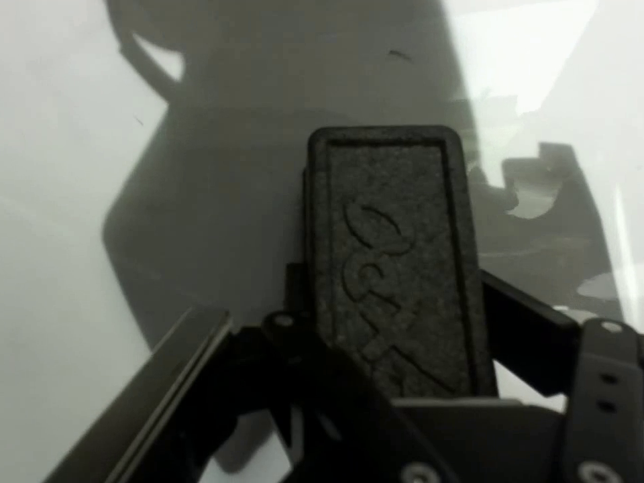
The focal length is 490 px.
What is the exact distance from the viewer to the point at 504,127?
19.6cm

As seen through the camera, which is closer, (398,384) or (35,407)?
(398,384)

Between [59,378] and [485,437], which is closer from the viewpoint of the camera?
[485,437]

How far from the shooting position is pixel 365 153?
0.155 m

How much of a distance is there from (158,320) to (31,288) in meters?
0.058

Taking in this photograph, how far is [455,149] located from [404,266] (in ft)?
0.140

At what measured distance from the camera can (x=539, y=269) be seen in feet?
0.602

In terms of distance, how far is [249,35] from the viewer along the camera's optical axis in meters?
0.215

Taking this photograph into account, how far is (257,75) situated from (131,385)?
15.3 centimetres

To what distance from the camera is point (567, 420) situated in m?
0.082

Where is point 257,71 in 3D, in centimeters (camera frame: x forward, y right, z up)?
(21.1, -2.8, 7.3)

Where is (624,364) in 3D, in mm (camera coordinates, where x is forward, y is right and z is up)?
(102, 61, -25)

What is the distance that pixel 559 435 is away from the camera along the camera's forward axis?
8.1cm

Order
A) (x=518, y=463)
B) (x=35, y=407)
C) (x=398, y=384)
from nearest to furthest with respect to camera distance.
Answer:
(x=518, y=463) < (x=398, y=384) < (x=35, y=407)

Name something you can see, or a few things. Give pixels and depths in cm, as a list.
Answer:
- board eraser [395,255]: 14.2 cm

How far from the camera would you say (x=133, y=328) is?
193mm

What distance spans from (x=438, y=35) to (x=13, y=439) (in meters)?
0.235

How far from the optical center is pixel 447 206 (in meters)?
0.150
